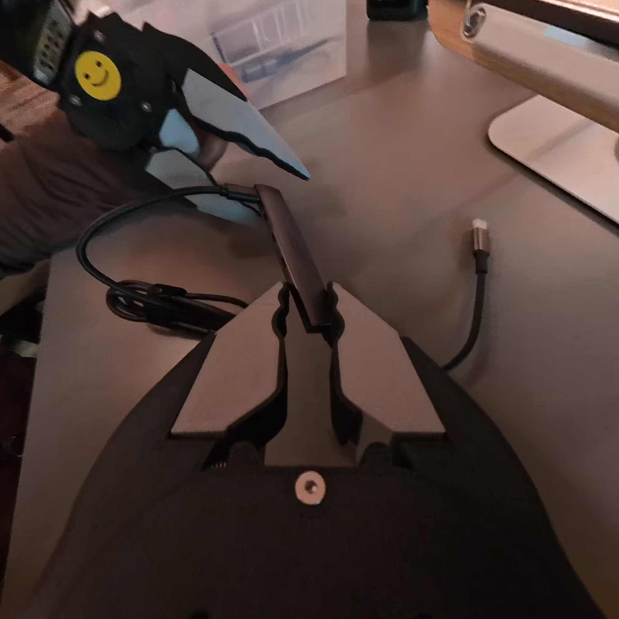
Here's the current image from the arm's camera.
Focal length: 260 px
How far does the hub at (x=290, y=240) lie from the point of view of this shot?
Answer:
16.6 centimetres.
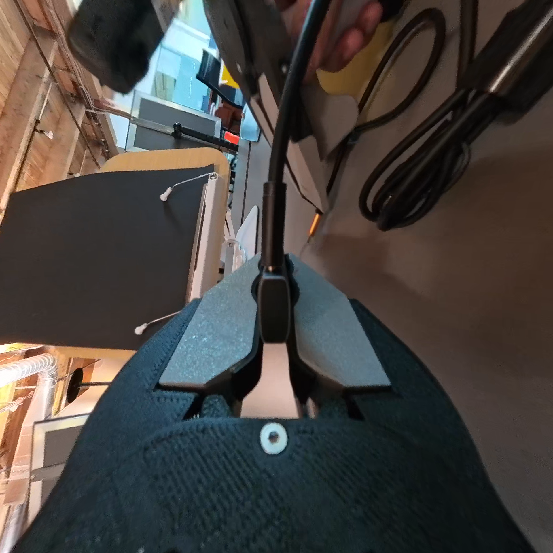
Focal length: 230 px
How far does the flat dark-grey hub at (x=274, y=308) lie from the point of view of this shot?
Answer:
7.2 centimetres.
